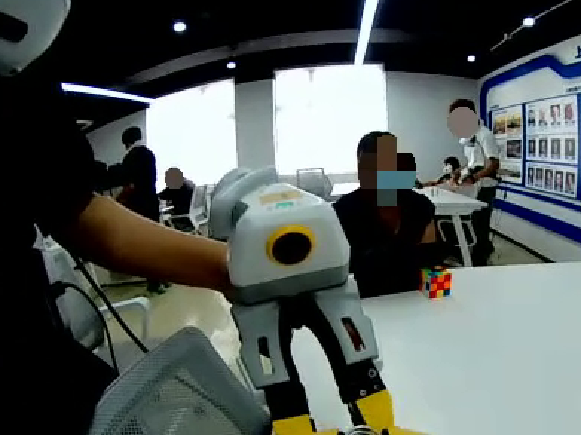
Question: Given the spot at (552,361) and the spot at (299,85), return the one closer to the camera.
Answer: The spot at (552,361)

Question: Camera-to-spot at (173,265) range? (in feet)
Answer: Roughly 1.0 feet

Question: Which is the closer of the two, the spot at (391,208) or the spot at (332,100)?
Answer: The spot at (391,208)

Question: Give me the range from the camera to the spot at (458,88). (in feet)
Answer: Roughly 13.8 feet

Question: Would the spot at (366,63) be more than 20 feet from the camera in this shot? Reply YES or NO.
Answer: NO

